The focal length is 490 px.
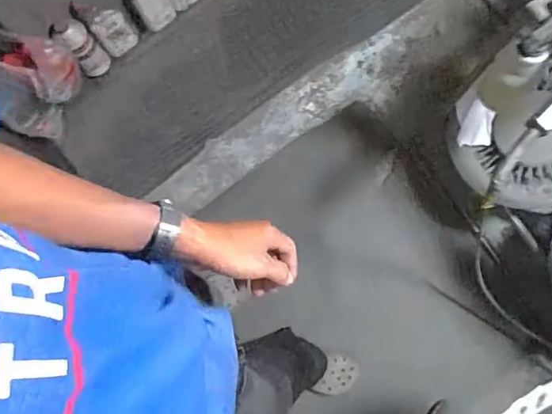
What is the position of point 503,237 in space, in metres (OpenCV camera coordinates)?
(0.607, 0.081, 1.270)

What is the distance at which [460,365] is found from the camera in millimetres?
1230

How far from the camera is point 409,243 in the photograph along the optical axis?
1304 mm

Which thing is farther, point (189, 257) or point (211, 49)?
point (211, 49)

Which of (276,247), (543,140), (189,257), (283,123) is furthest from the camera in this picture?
(283,123)

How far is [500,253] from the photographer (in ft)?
4.092

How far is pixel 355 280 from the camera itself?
1.318 metres

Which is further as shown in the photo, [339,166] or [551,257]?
[339,166]

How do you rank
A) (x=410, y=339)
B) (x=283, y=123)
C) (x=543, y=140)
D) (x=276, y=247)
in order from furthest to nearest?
(x=283, y=123) > (x=410, y=339) > (x=543, y=140) > (x=276, y=247)

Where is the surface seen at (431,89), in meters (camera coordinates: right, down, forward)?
(0.457, -0.347, 1.389)

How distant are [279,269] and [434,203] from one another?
2.859 ft

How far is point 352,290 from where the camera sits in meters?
1.317

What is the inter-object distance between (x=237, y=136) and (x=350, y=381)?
72.5 cm

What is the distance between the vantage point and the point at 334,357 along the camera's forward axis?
4.121 ft

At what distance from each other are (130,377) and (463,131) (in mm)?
1009

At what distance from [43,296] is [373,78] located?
129.7 cm

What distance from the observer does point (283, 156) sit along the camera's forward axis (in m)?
1.423

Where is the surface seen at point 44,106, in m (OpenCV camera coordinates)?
(-0.526, -0.233, 1.168)

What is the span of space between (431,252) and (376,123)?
1.317 ft

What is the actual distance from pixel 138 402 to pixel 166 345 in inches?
2.44

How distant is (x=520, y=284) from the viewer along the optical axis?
1.198 metres

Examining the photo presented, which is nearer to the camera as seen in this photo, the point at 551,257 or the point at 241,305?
the point at 551,257

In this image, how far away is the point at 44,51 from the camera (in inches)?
42.79
